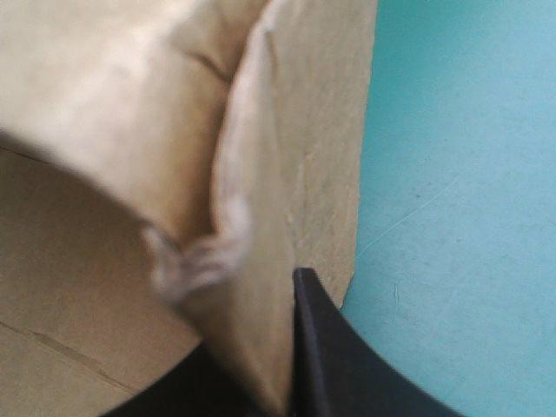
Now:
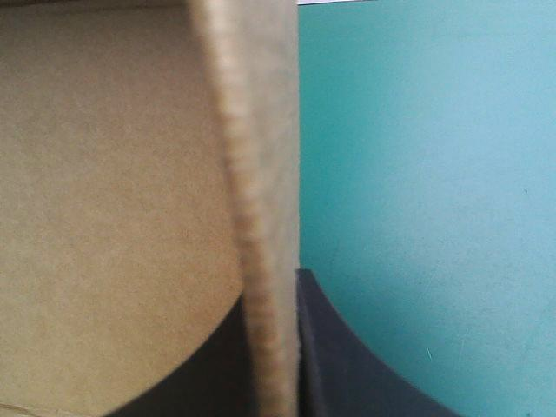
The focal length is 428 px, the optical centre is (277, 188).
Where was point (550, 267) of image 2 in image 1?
out of view
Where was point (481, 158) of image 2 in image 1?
out of view
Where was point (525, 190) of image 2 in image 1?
out of view
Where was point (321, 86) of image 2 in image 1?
out of view
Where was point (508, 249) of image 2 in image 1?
out of view
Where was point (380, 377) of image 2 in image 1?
on the gripper
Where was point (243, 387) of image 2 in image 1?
on the gripper
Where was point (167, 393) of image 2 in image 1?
on the gripper
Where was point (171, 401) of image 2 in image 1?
on the gripper
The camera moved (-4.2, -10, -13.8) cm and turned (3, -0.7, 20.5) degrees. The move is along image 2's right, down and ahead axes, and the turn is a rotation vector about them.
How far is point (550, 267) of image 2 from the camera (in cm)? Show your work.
Match in image 1: out of view, so can't triangulate
Depth by eye ≈ 33.7 cm
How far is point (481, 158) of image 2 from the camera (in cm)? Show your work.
Match in image 1: out of view, so can't triangulate
Depth by eye ≈ 38.6 cm
